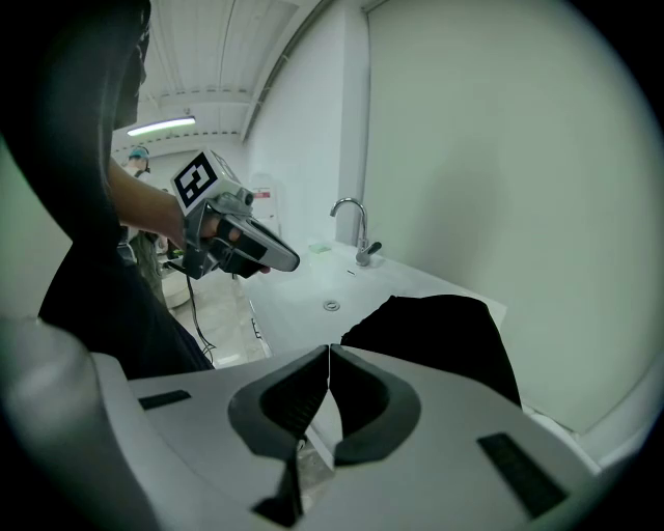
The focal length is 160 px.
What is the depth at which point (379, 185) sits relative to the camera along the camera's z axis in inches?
26.98

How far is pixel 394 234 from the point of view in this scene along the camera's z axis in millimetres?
680

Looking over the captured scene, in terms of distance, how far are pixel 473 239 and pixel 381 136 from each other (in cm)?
60.4

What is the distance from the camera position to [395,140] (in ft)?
1.806

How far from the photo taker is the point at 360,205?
53.7 centimetres

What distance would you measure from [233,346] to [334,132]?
1.532 metres

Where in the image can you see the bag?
(446, 333)

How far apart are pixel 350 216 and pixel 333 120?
20.12 inches

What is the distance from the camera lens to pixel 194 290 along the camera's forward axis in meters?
1.599

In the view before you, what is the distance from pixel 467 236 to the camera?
43.1 centimetres

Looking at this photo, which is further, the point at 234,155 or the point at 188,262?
the point at 234,155

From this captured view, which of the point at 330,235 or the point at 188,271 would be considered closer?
the point at 188,271

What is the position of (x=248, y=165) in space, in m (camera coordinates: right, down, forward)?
(-1.742, -2.100, 2.721)

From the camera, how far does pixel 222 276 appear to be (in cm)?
199.6

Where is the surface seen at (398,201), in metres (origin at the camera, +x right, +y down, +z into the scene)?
(0.291, -0.279, 0.624)

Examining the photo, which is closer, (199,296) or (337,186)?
(337,186)

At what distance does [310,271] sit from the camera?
30.83 inches

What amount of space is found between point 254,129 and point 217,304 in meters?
2.913
